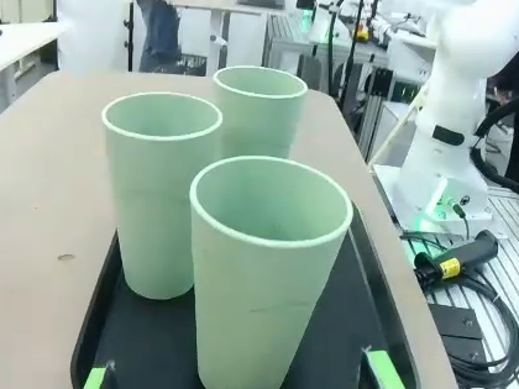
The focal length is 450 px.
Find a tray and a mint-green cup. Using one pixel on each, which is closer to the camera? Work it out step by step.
Tray: pixel (130, 329), depth ≈ 34.5 cm
Mint-green cup: pixel (146, 172), depth ≈ 29.0 cm
Comparison: 29.0 < 34.5
Closer to the camera: mint-green cup
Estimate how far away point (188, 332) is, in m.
0.351
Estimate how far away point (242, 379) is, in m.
0.277
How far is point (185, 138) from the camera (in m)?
0.283
